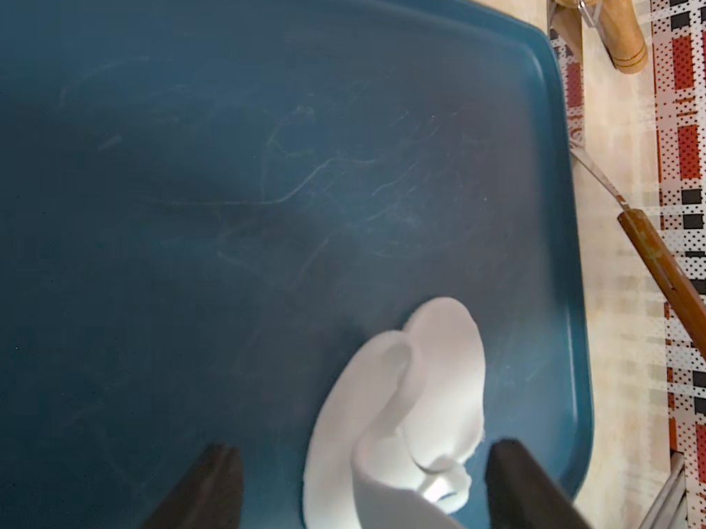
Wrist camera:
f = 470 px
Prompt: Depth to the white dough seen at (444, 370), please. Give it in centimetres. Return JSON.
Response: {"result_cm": 19.9}

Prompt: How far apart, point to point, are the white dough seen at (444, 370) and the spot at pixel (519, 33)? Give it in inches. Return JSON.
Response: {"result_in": 7.2}

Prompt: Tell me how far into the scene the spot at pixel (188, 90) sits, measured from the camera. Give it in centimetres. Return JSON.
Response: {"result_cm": 11.7}

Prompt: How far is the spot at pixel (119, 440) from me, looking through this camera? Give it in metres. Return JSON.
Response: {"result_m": 0.111}

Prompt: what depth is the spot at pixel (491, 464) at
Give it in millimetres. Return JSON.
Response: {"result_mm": 91}

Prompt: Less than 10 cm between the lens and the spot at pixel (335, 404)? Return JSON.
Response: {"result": false}

